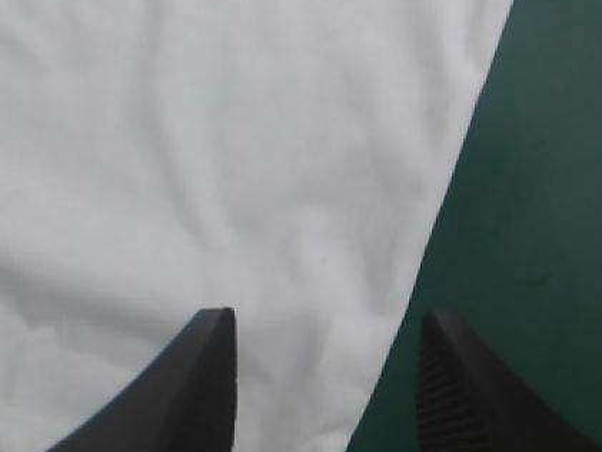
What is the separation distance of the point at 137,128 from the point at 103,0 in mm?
43

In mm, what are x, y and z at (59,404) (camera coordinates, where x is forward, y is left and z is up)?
(275, 91, -66)

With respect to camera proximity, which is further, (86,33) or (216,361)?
(86,33)

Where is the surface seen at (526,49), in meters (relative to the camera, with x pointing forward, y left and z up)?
(0.222, -0.072, 0.057)

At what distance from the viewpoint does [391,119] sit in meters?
0.218

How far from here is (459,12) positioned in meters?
0.211

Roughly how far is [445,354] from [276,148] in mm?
145

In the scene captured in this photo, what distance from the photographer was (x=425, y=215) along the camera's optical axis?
236mm

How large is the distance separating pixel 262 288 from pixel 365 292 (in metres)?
0.036

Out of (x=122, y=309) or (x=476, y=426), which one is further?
(x=122, y=309)

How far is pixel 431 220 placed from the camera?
0.776 feet

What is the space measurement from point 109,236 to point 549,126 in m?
0.156

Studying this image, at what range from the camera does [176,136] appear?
0.790 ft

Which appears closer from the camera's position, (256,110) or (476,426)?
(476,426)

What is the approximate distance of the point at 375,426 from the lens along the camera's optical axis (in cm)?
26.1

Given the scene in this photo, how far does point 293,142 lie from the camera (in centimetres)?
23.6

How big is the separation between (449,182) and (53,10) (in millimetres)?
142

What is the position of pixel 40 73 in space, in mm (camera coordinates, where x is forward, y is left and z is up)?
(230, 84, 50)

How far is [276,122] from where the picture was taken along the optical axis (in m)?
0.229

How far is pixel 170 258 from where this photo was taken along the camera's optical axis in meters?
0.254

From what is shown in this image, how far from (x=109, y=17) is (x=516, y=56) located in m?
0.132
